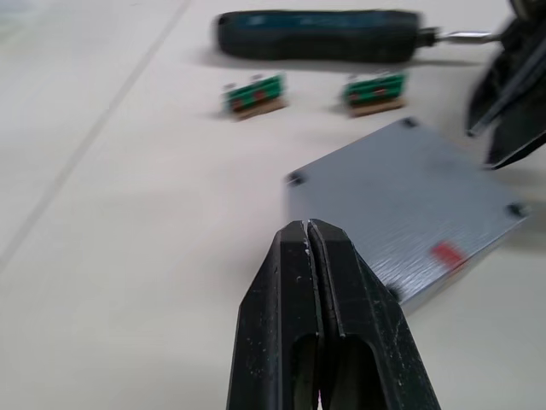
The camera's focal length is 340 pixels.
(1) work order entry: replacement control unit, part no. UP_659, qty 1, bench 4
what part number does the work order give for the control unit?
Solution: the part number is UP_659.
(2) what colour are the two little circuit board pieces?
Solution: they're mostly green.
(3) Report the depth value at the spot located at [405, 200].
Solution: Looks like 5.7 in.
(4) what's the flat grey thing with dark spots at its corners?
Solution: it looks like a flat metal box or case with dark screws at the corners.
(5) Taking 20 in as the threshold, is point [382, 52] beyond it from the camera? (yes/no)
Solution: no
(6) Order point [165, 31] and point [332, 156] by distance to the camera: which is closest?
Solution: It looks like point [332, 156] is nearer.
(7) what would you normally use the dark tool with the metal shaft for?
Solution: it's normally used for driving or loosening screws.
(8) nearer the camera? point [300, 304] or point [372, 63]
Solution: Point [300, 304] is closer to the camera.
